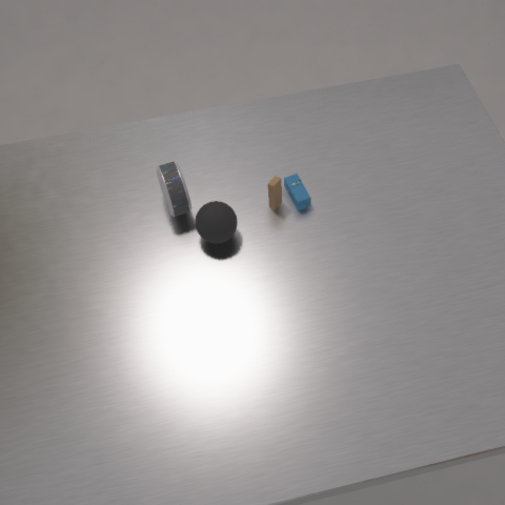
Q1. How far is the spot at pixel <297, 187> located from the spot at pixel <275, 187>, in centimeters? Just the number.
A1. 5.3

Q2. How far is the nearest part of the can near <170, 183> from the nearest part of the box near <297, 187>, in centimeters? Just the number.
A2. 16.2

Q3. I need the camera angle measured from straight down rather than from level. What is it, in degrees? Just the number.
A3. 35

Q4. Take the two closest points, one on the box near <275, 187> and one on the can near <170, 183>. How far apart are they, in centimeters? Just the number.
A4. 12.5

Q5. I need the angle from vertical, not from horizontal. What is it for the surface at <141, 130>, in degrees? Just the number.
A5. 90

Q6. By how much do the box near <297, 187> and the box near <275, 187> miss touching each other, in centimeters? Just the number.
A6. 1.6

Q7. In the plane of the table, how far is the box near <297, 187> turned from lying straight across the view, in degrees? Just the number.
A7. 69

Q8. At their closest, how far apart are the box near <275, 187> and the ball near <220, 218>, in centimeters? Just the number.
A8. 6.6

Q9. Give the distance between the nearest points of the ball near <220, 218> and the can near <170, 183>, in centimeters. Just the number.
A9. 1.8

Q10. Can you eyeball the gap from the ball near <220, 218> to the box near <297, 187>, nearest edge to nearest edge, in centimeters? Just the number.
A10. 10.4

